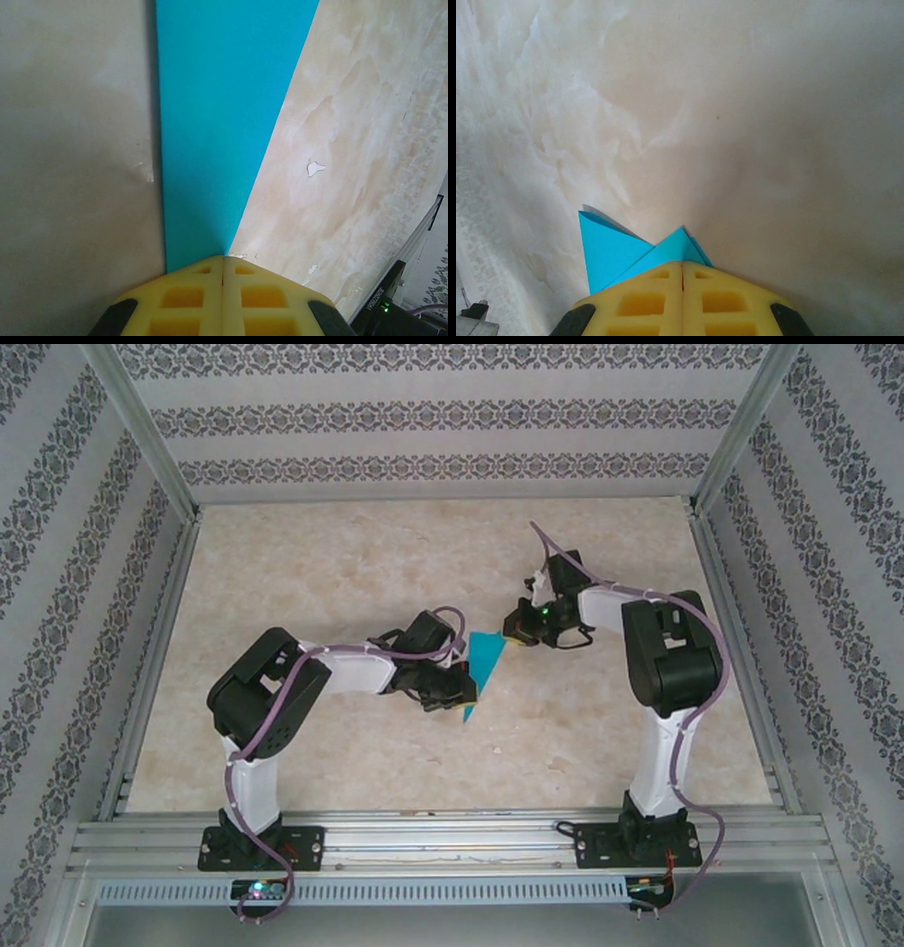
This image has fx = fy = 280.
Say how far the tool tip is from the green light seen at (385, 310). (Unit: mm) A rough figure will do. 340 millimetres
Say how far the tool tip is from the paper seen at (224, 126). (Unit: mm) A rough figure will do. 51 millimetres
